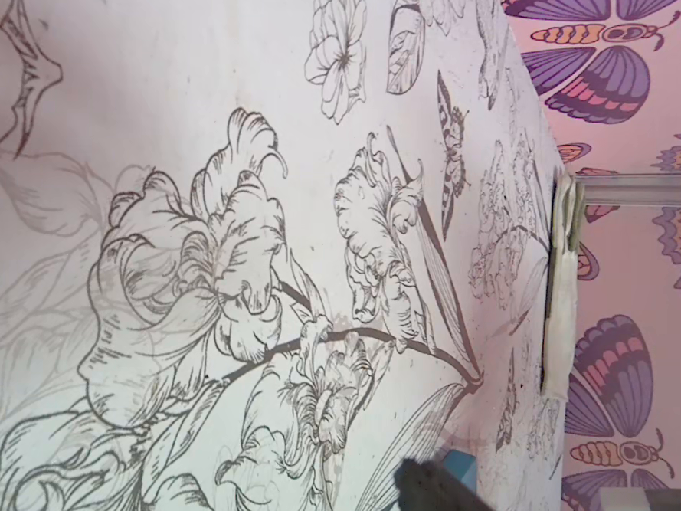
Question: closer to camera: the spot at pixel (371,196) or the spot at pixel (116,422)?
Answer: spot at pixel (116,422)

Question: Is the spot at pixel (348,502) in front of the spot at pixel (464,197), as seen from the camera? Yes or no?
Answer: Yes

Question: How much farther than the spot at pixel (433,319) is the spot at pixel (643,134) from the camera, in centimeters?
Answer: 42.8

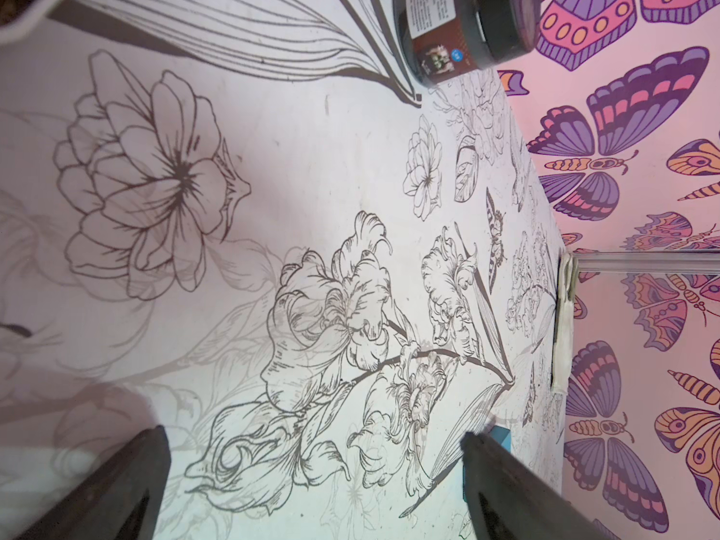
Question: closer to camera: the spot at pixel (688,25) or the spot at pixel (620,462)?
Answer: spot at pixel (688,25)

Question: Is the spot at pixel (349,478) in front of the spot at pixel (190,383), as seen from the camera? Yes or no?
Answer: No

